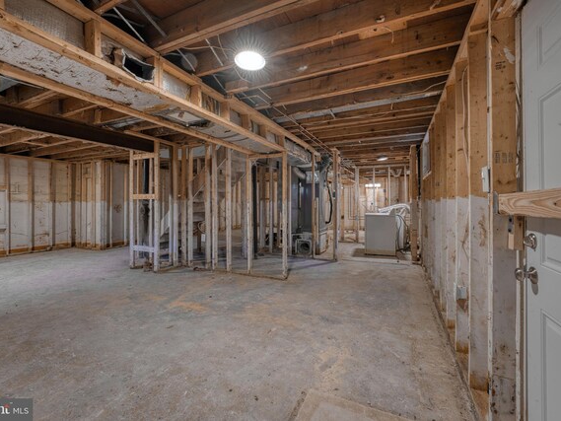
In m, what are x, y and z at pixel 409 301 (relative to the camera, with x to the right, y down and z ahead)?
(1.54, 1.08, 3.11)

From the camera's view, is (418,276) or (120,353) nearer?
(120,353)

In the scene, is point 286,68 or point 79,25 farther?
point 286,68

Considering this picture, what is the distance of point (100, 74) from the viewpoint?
5.65ft

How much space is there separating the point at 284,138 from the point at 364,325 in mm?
2824

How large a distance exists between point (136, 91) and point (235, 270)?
10.5ft

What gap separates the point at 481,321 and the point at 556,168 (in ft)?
3.63

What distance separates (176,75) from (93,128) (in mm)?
2195

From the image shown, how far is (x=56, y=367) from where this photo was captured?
6.06ft

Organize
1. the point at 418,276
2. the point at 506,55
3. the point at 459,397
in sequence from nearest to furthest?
the point at 506,55
the point at 459,397
the point at 418,276

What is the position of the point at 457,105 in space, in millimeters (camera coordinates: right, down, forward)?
(1424, -846, 2097)

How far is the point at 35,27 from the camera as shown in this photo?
53.2 inches

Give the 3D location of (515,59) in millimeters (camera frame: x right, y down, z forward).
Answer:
(1110, -714, 1237)

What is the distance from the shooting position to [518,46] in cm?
122

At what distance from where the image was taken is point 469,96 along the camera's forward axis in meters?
1.64

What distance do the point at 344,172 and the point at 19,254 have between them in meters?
9.17

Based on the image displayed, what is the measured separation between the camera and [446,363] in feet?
6.25

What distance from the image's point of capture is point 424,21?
6.46 ft

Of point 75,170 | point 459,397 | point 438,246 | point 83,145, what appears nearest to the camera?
point 459,397

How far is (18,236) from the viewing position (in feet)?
19.9

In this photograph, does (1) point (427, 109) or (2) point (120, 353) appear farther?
(1) point (427, 109)

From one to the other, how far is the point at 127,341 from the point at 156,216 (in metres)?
2.59

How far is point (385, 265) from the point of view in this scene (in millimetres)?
4961
